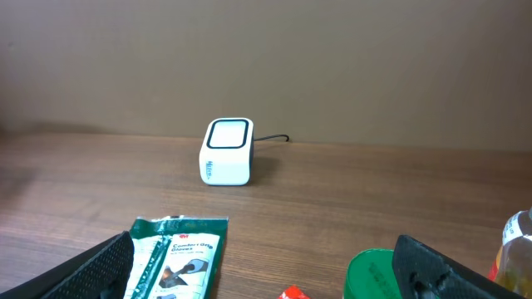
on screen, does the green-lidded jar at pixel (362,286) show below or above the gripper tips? below
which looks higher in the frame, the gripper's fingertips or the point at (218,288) the gripper's fingertips
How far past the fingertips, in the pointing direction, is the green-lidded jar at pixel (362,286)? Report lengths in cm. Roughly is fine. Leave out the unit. 6
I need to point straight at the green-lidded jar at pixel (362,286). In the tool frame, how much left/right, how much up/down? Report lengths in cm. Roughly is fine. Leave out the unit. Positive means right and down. +7, +10
